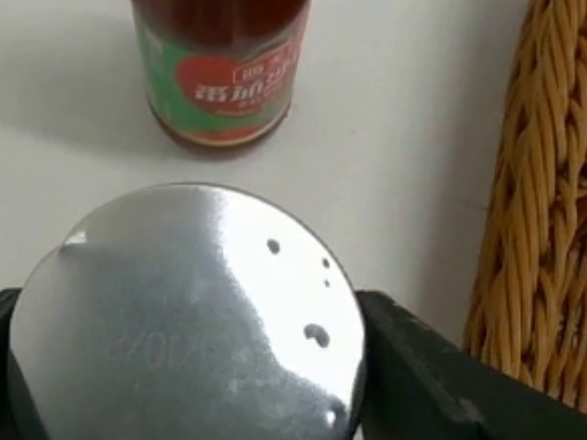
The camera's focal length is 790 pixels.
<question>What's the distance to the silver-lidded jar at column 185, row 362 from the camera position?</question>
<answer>~114 mm</answer>
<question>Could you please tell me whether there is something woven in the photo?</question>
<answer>Yes, there is.</answer>
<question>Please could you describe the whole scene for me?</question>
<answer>A round, shiny silver top with a few dark spots is close to the camera, with dark gripper parts on either side of it. Behind it, a container with a red and green label and dark red contents stands on a pale surface. A brown woven wicker item runs along the right side.</answer>
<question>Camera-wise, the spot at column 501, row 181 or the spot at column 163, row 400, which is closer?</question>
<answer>The spot at column 163, row 400</answer>
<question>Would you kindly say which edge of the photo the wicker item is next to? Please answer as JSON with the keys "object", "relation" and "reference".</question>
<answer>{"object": "wicker item", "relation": "next to", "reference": "right edge of the photo"}</answer>
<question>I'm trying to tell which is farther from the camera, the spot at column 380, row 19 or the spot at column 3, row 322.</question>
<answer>The spot at column 380, row 19</answer>
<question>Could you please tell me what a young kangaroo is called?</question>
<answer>A joey.</answer>
